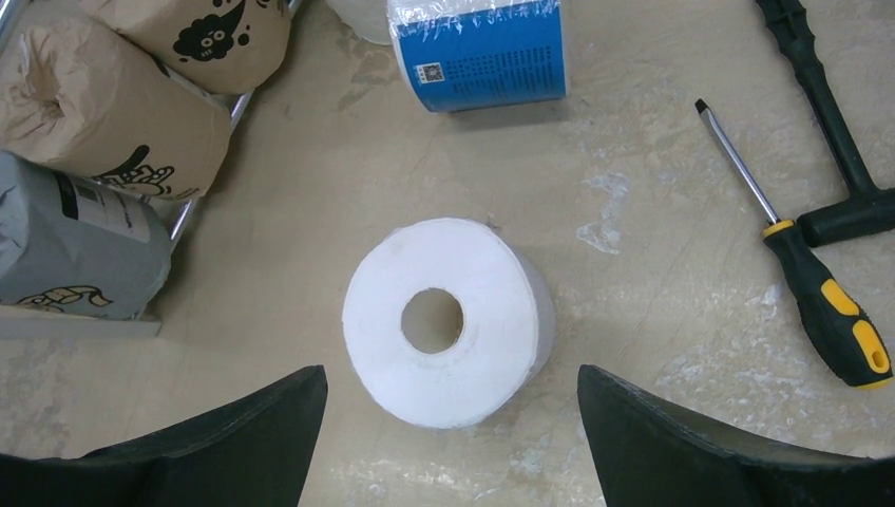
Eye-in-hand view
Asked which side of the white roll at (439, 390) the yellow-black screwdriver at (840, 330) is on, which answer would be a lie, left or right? left
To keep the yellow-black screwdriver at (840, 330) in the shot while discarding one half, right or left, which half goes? left
